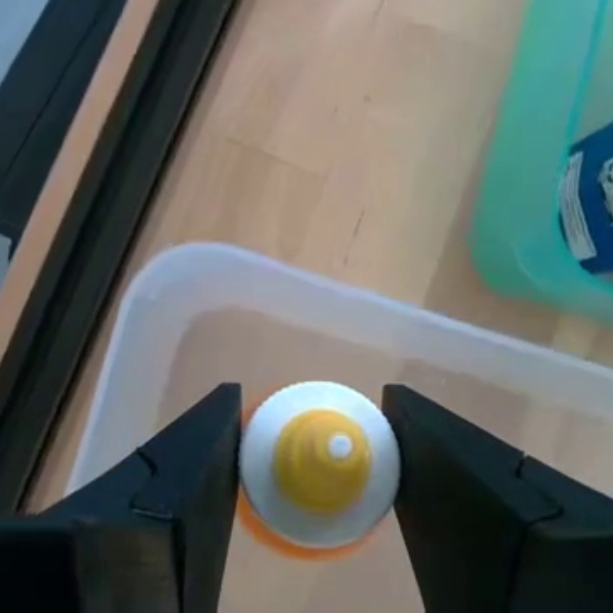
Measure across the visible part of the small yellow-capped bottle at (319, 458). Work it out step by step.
Real span ≈ 2.7 cm
Opposite edges: (319, 382), (319, 549)
Span in the image = 549 - 382 = 167 px
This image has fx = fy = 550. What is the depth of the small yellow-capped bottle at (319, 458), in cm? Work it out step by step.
Distance = focal length × real span / span in the image = 550 × 2.7 / 167 = 8.9 cm
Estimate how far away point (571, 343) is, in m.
0.191
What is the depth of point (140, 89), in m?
0.175
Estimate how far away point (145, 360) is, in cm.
18.3
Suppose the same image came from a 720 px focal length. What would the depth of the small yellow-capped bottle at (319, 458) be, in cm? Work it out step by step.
Distance = focal length × real span / span in the image = 720 × 2.7 / 167 = 11.6 cm
